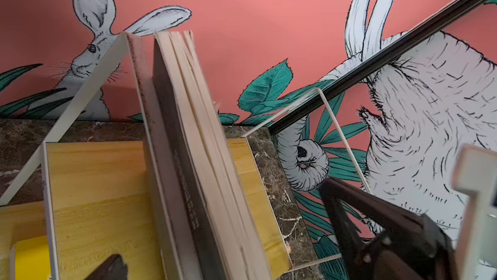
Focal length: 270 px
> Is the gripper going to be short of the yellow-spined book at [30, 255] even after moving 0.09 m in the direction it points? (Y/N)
Y
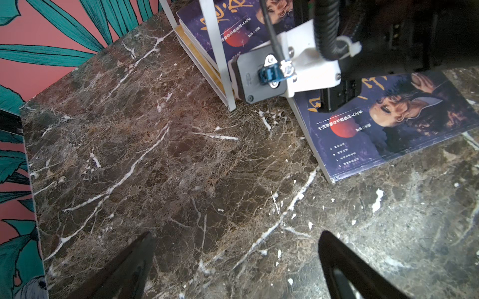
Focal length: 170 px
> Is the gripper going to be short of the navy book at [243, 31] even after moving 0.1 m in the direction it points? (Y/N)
Y
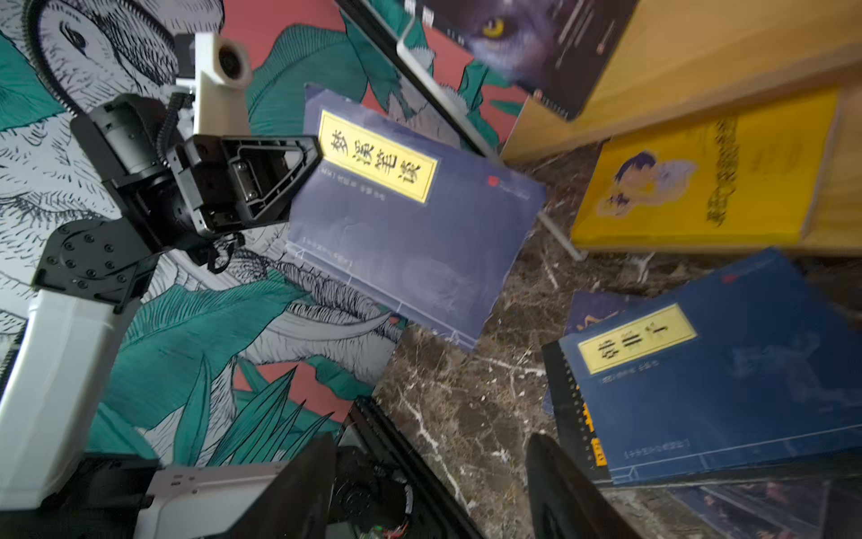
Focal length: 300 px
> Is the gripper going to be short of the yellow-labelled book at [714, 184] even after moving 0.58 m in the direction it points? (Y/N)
N
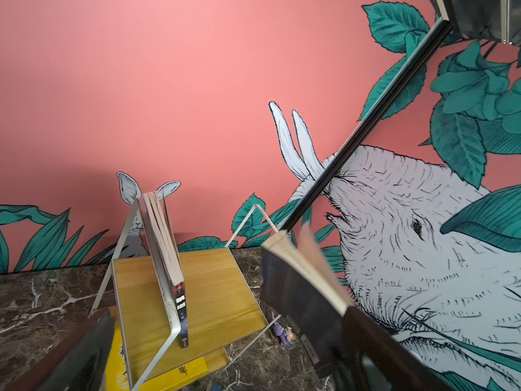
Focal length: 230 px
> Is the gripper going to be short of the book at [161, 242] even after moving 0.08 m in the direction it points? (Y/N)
Y
